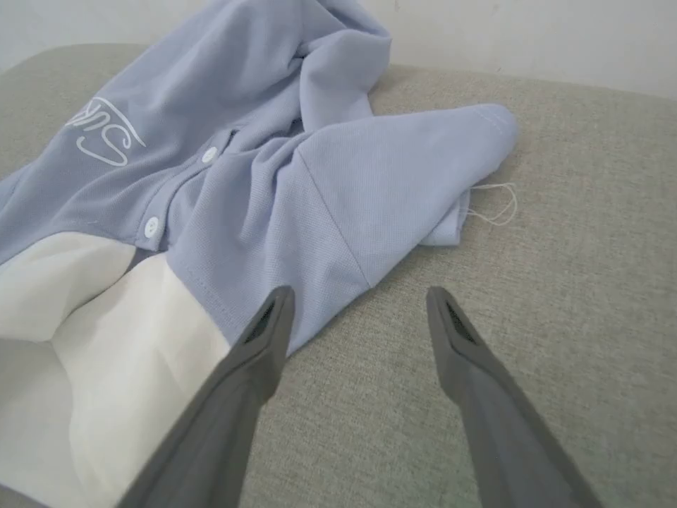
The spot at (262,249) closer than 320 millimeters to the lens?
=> yes
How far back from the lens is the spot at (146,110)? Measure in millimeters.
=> 228 millimeters
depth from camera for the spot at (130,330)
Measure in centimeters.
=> 16.4 centimeters
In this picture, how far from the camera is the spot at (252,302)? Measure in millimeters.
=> 159 millimeters
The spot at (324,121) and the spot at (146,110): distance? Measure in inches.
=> 4.6 inches
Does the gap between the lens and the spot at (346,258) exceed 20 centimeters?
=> no
